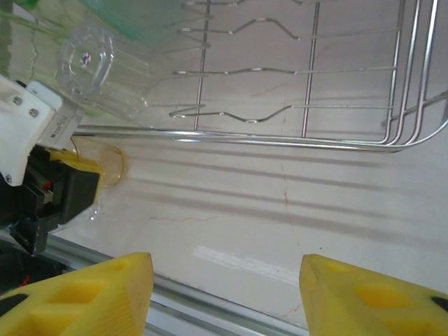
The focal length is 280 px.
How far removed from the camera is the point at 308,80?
25.6cm

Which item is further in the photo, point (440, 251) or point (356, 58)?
point (356, 58)

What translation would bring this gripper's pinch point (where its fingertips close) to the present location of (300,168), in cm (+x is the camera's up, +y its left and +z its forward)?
(3.3, -7.3, 16.7)

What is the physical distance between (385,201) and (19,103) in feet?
0.946

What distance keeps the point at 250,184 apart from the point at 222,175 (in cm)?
3.4

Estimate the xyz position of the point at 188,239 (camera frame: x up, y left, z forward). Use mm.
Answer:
(-81, 40, 315)

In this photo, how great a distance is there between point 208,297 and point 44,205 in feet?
0.622

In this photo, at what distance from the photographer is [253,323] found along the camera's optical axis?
0.278 metres

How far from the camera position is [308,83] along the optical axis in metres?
0.257

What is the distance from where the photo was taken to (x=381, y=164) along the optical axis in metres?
0.232

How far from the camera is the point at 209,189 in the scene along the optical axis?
0.304 metres

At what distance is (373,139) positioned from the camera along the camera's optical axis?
0.235 m

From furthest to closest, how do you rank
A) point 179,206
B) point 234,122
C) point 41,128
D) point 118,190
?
point 118,190 → point 179,206 → point 234,122 → point 41,128

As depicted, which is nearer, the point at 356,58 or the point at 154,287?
the point at 356,58

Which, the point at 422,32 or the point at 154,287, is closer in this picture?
the point at 422,32

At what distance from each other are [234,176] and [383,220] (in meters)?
0.141

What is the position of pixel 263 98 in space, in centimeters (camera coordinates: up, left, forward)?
(7.0, -4.0, 27.7)

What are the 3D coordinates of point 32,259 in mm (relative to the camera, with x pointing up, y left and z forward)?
(-144, 299, 428)

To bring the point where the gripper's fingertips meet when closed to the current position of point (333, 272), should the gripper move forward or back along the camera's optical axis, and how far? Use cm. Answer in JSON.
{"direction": "back", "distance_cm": 1.8}

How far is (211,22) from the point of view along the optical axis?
0.997 ft

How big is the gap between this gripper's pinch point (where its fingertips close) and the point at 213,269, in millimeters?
220

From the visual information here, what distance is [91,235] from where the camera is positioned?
1.268 ft

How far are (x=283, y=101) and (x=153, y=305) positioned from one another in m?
0.281

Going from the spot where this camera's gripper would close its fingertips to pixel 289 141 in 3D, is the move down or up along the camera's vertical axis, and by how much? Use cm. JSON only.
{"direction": "up", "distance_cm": 5.9}

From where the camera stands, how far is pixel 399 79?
0.743 ft

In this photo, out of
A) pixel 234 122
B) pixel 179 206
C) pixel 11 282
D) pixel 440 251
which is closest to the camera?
pixel 440 251

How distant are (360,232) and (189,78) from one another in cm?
23.8
